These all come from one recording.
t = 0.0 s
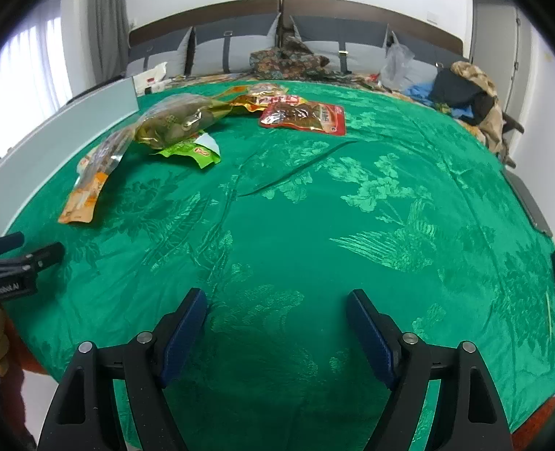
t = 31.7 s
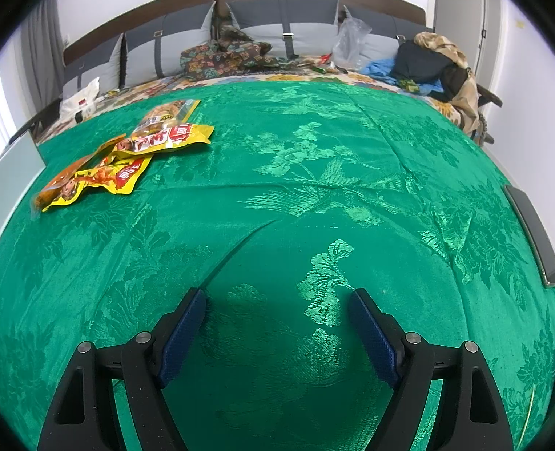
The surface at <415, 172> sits 19 centimetres from the camera.
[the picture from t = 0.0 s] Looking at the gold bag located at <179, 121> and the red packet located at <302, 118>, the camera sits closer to the gold bag.
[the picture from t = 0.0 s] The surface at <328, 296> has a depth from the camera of 12 centimetres.
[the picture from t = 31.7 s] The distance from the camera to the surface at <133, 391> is 4 centimetres.
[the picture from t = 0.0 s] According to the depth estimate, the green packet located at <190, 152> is 21 centimetres from the camera.
